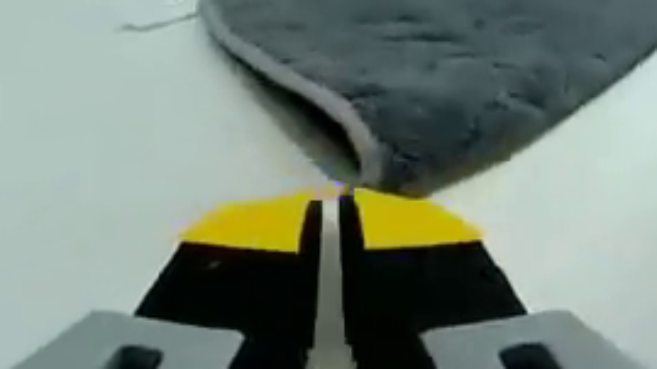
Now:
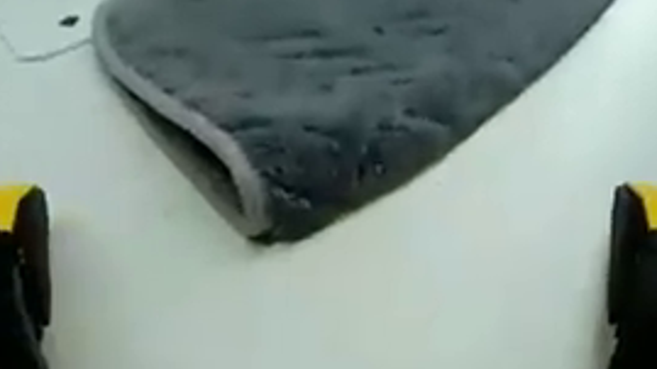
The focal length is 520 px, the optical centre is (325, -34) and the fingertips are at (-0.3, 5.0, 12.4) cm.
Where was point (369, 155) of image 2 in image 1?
[475, 129]
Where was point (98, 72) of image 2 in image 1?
[208, 43]
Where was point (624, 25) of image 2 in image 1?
out of view
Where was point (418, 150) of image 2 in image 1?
[520, 128]
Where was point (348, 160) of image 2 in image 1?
[457, 131]
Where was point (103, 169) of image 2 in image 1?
[217, 132]
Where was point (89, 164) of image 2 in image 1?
[202, 128]
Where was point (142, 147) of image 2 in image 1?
[253, 114]
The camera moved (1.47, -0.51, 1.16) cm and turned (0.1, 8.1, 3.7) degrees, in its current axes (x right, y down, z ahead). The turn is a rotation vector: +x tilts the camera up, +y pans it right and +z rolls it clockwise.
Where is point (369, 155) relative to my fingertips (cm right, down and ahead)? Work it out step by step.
In image 1: (475, 129)
Lens distortion: too large to triangulate
Depth by eye ≈ 13.4 cm
Right of the camera ≈ 1.2 cm
Down from the camera ≈ 5.1 cm
From the fingertips = (right, down, depth) - fingertips = (1.2, 5.1, 13.4) - (-0.3, 5.0, 12.4) = (1.5, 0.1, 1.0) cm
Would closing now pinch that exact spot? maybe
